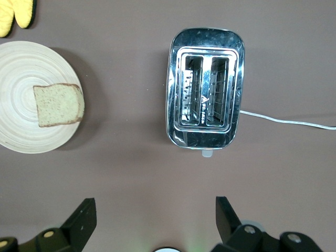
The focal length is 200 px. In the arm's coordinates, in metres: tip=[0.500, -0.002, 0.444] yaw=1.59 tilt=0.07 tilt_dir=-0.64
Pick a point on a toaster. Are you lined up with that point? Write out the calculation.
Toaster: pixel (206, 95)
Spot straight below the gripper: (168, 133)
Gap right in the image ≈ 0.079 m
Gap up in the image ≈ 0.080 m
Image right, in the arm's axes = (cos(yaw), sin(yaw)) = (cos(1.59), sin(1.59)) = (-0.019, 1.000)
Image up, in the arm's axes = (-sin(yaw), cos(yaw)) = (-1.000, -0.019)
Move = gap right × image right + gap up × image up = 0.079 × (-0.019, 1.000) + 0.080 × (-1.000, -0.019) = (-0.082, 0.077) m
Target = tip + move = (0.500, -0.002) + (-0.082, 0.077) = (0.418, 0.075) m
Distance to move = √((-0.082)² + 0.077²) = 0.112 m
Lined up (within 0.02 m)? 0.112 ≥ 0.02, so no
